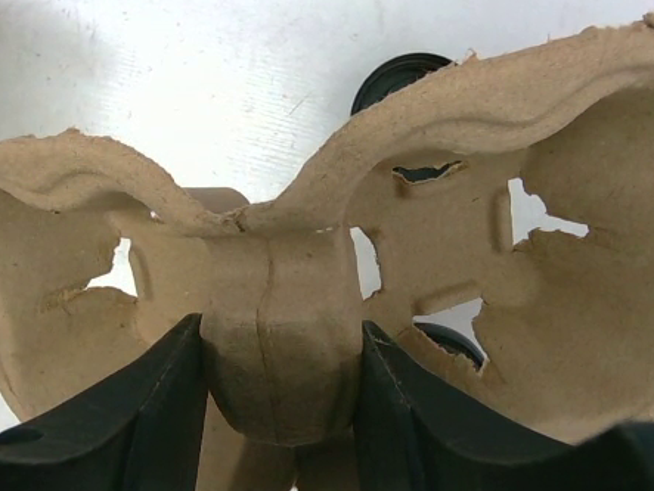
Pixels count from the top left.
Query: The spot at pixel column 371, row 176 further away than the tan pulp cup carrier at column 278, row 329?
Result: Yes
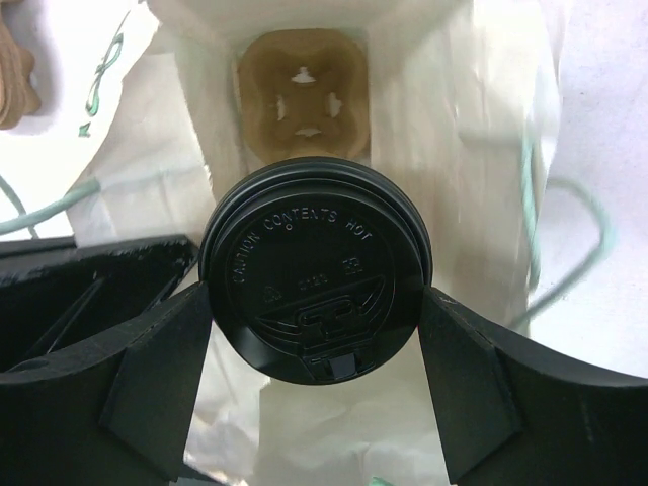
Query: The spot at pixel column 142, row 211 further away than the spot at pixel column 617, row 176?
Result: No
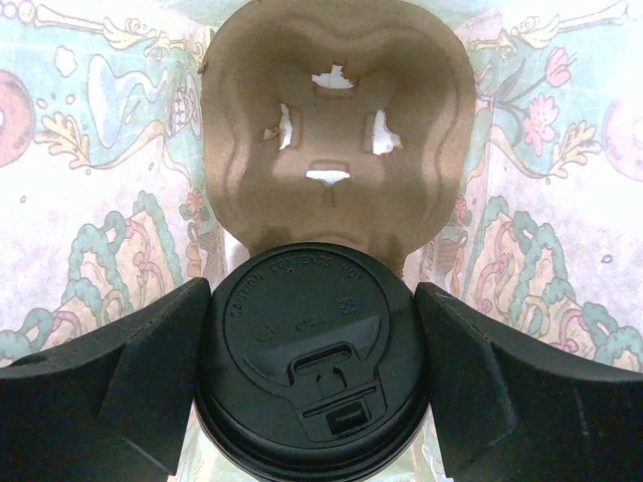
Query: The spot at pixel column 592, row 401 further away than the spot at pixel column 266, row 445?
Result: No
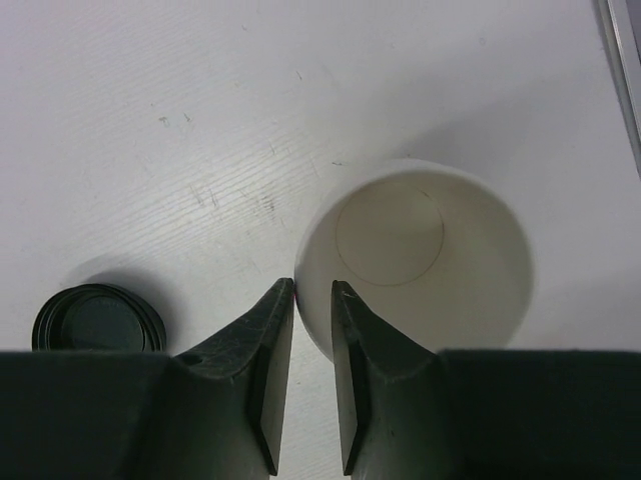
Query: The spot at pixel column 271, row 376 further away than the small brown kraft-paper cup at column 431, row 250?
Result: No
